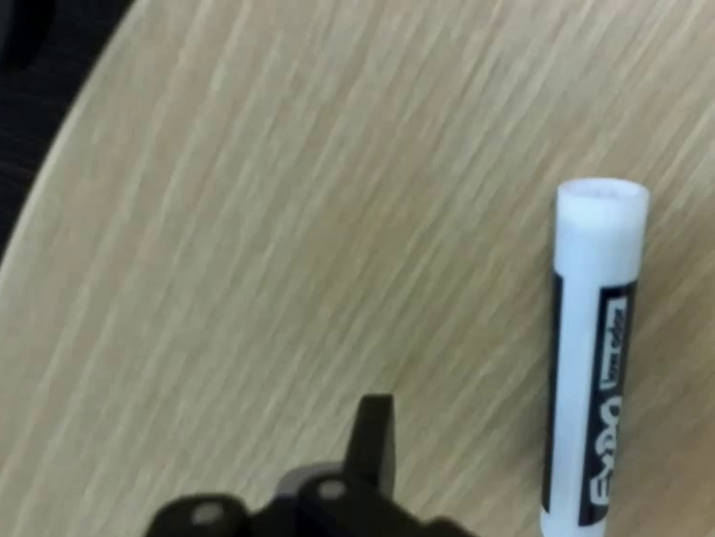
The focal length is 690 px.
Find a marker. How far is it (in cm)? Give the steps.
Position in the image: (600, 202)
Opposite edges: (550, 374), (624, 383)
Span in the image = √((624 − 550)² + (383 − 374)²) = 75 px
Physical span ≈ 1.6 cm
Depth = focal length × physical span / span in the image = 690 × 1.6 / 75 = 14.7 cm
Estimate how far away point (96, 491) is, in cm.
18.4
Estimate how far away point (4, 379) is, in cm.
17.0
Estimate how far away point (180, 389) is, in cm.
17.1
